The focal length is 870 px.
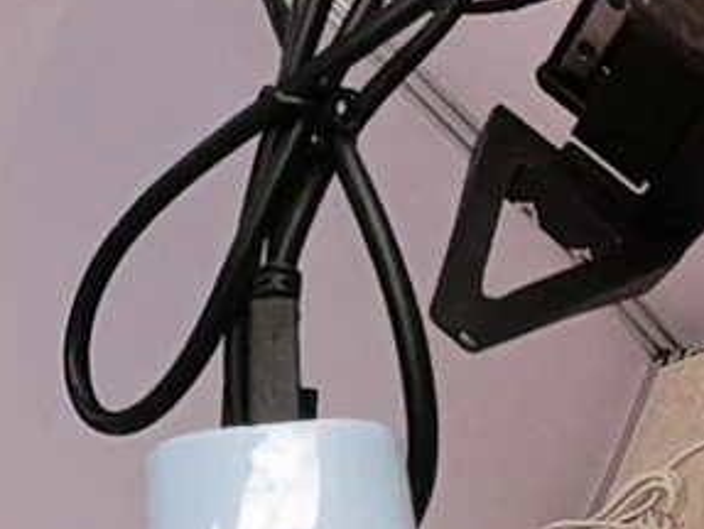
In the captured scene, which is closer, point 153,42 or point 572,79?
point 572,79

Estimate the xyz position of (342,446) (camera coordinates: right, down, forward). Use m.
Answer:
(-0.001, 0.018, 0.086)

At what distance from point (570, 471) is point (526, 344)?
15.7cm

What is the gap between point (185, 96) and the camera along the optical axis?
0.878 meters

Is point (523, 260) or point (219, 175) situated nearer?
point (219, 175)

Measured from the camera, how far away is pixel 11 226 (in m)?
0.731

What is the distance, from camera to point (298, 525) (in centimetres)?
8.1

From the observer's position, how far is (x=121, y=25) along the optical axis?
0.872 metres

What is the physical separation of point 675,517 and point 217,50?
68.6cm

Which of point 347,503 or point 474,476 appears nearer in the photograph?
point 347,503

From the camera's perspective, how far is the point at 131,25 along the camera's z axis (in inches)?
34.50

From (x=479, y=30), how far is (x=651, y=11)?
0.879 m

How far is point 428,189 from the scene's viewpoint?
3.298 feet

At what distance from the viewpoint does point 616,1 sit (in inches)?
8.08

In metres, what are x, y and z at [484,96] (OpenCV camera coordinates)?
(0.160, -0.202, 1.027)

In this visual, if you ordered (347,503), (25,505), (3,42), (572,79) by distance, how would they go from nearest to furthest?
(347,503) → (572,79) → (25,505) → (3,42)

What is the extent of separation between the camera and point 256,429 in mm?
85

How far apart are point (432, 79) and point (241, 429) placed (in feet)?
3.276

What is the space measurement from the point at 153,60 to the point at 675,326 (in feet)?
2.421

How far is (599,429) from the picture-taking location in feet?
3.307

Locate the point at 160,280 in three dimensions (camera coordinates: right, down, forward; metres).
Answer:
(-0.176, 0.015, 0.788)

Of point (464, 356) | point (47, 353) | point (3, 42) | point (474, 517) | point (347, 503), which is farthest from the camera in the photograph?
point (464, 356)

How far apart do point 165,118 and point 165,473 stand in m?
0.807
